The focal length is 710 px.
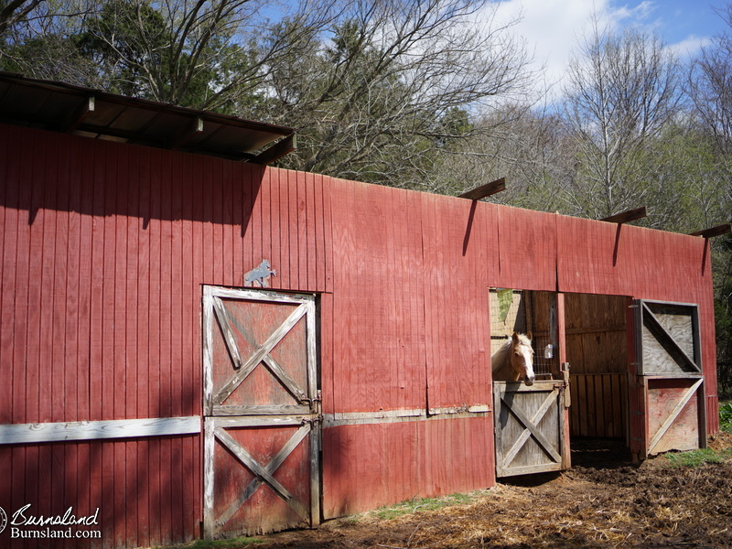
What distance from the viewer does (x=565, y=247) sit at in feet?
31.9

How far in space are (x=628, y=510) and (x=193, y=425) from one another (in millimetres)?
4352

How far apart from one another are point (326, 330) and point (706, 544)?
392 cm

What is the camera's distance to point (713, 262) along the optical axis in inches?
841

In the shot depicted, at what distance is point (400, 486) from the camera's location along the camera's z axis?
25.1 ft

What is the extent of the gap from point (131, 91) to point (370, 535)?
33.2 ft

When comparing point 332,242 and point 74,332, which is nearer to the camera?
point 74,332

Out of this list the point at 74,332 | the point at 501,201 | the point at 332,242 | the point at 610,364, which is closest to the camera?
the point at 74,332

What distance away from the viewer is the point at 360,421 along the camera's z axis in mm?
7445

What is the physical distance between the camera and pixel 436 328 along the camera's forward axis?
827cm

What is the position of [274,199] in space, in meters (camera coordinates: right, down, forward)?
(-0.92, -0.75, 7.19)

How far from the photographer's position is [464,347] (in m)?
8.48

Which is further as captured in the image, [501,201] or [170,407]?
[501,201]

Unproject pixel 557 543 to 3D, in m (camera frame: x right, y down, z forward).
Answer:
(1.63, 2.28, 5.99)

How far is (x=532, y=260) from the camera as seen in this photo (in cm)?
929

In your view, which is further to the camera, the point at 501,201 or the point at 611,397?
the point at 501,201

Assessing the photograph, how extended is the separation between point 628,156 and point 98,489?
18.5m

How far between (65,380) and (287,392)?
2.08 m

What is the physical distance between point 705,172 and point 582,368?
1287 centimetres

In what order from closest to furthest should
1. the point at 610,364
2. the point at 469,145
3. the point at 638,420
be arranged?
1. the point at 638,420
2. the point at 610,364
3. the point at 469,145

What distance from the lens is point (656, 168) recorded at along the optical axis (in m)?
20.7

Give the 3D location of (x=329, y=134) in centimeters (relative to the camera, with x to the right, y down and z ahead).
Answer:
(-67, -258, 1314)

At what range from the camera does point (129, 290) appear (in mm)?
6175
